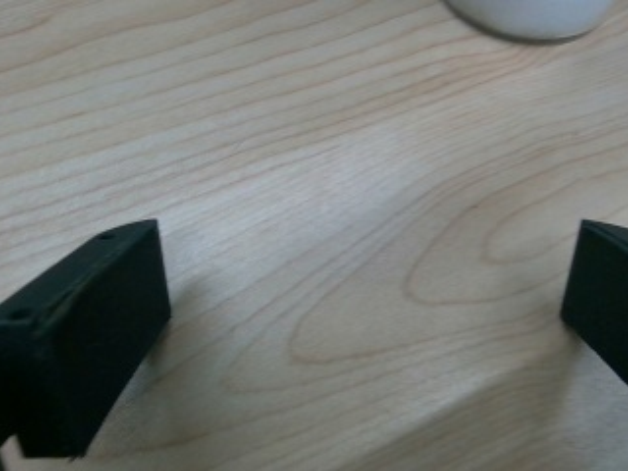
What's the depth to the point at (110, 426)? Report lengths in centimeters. 10.5 centimeters.
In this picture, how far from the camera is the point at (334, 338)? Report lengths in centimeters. 11.3 centimeters.
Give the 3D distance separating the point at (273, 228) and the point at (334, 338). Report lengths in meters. 0.037 meters.
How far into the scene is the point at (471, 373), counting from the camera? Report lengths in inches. 4.3 inches.
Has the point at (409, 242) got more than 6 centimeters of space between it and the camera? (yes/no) Yes.
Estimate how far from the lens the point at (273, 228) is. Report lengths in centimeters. 12.7 centimeters.
